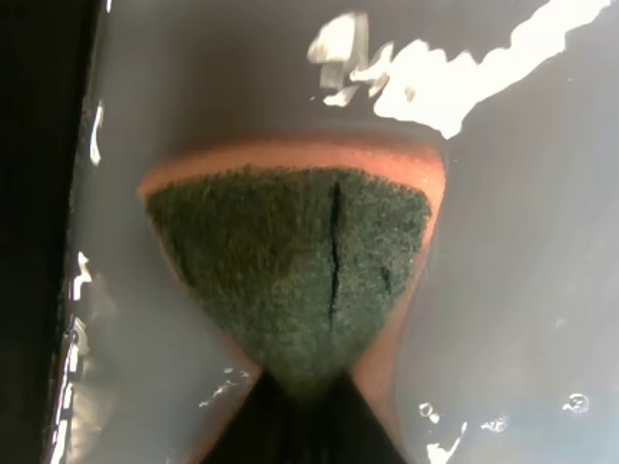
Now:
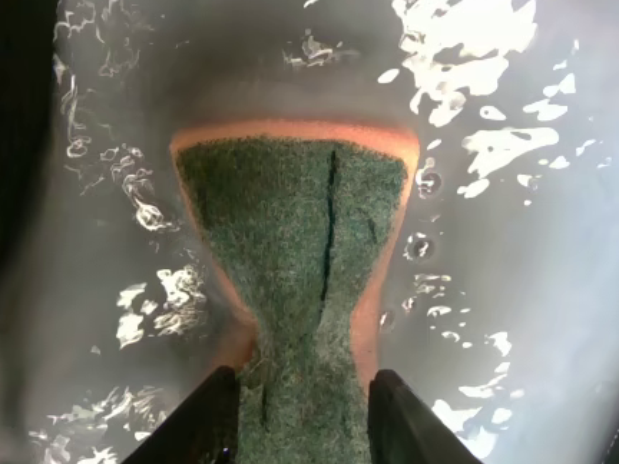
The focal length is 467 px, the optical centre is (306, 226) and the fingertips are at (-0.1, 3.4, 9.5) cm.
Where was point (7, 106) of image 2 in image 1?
[18, 92]
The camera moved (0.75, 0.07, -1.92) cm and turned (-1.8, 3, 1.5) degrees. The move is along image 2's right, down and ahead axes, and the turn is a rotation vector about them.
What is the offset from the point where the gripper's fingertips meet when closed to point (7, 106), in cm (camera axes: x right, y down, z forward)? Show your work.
Same point in image 1: (18, 92)
Lens distortion: small
Corrected for the turn = (18, 92) rotated by (1.8, -3, -1.5) degrees = (-24, 79)
Shift in x = -24 − 7 = -31 px
Pixels from centre = -24 − 306 = -330 px
Depth = (focal length × move right − pixels from centre × move ahead) ÷ shift = (467 × 0.75 − (-330) × (-1.92)) ÷ (-31) = (350.25 − 633.6) ÷ (-31) = -283.35 ÷ (-31) = 9.1 cm
Right of the camera = (x − centre x) × depth ÷ focal length = (7 − 306) × 9.1 ÷ 467 = -5.8 cm
Down from the camera = (y − centre y) × depth ÷ focal length = (106 − 226) × 9.1 ÷ 467 = -2.3 cm
Offset = (right, down, depth) − fingertips = (-5.8, -2.3, 9.1) − (-0.1, 3.4, 9.5) = (-5.7, -5.7, -0.4) cm
Between the fingers? no
